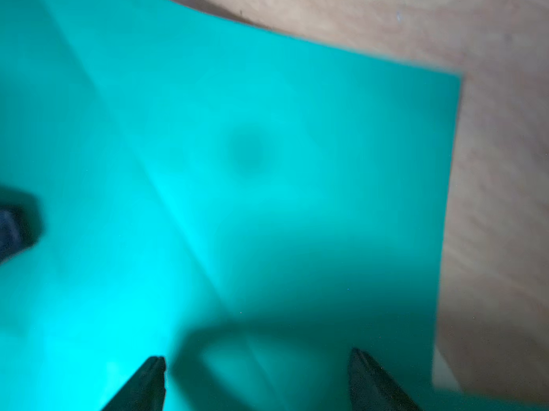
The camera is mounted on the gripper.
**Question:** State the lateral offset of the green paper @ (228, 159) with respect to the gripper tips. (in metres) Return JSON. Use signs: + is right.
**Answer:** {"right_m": -0.010}

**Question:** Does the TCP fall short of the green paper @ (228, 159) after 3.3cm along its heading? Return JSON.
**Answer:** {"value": true}

